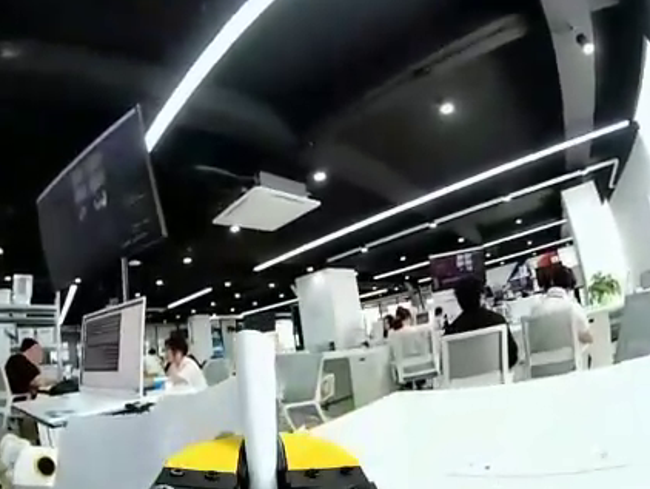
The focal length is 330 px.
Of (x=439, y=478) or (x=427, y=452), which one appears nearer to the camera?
(x=439, y=478)

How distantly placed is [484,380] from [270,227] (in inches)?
121.67

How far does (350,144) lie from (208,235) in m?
2.544

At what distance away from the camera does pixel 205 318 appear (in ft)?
18.177

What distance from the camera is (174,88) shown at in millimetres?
1738

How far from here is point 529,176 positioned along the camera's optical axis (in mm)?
4408

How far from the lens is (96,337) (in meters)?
0.721

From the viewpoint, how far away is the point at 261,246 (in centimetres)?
536.4

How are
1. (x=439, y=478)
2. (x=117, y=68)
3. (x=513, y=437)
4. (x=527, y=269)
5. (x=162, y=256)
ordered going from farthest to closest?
(x=527, y=269), (x=162, y=256), (x=117, y=68), (x=513, y=437), (x=439, y=478)

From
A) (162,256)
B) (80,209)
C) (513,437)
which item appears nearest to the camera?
(513,437)

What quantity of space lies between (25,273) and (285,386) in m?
5.188

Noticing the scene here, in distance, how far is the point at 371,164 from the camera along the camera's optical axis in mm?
3762

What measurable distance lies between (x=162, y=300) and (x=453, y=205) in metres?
5.255

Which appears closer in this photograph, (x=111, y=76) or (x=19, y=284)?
(x=111, y=76)

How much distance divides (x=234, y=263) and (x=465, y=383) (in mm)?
4487

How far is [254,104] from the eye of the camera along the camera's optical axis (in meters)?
2.571

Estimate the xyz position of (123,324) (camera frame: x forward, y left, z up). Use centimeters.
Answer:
(68.2, 50.0, -19.3)

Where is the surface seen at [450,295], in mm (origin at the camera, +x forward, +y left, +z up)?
(3086, -1284, -468)

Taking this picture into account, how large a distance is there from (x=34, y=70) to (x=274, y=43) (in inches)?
69.87

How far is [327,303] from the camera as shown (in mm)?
5797

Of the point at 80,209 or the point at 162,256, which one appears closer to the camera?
the point at 80,209

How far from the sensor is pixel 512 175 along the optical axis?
4365 millimetres

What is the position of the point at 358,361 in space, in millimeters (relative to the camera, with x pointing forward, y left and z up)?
(3522, -409, -1311)
